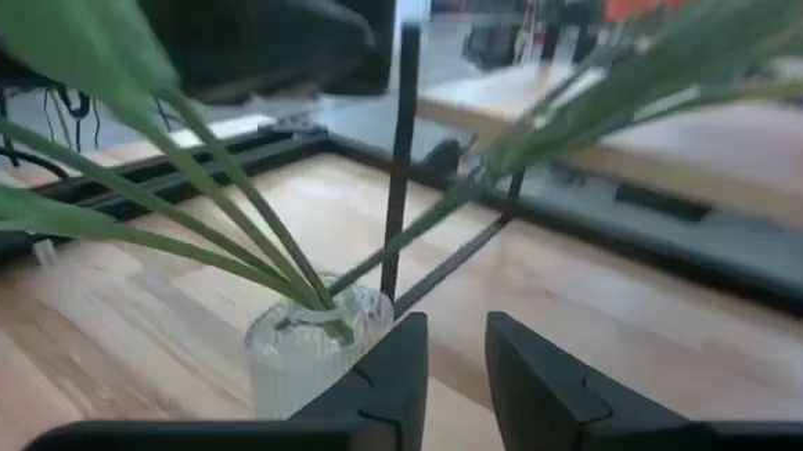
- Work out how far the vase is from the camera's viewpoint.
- 18.4 centimetres
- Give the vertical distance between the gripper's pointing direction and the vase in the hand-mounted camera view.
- 5.1 centimetres down
